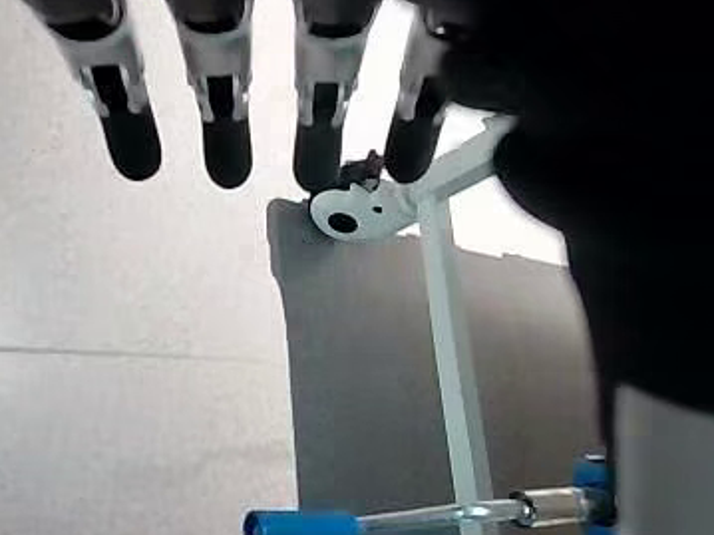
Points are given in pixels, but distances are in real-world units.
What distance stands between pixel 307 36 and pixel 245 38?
15mm

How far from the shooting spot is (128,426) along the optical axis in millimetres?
572

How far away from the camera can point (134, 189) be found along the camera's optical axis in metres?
0.67

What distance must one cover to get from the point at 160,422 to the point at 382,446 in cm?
28.1

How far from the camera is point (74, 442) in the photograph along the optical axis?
1.770ft

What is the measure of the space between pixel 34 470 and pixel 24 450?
0.79 inches

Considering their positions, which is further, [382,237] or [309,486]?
[382,237]

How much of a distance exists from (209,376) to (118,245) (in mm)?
165

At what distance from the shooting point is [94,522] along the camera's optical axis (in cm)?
52.2

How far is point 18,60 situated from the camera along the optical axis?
0.64 meters

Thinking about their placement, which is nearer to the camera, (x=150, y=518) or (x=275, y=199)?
(x=150, y=518)

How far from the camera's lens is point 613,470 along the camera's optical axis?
7.2 cm

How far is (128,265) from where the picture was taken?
2.071 ft

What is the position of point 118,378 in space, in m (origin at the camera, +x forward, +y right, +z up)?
(0.583, -0.233, -0.107)

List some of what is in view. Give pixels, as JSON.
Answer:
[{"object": "blue handle", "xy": [301, 530]}]

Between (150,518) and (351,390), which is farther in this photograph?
(351,390)

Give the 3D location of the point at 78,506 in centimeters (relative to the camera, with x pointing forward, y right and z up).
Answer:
(52.1, -25.3, -21.5)

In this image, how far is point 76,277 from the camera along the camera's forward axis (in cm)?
59.6
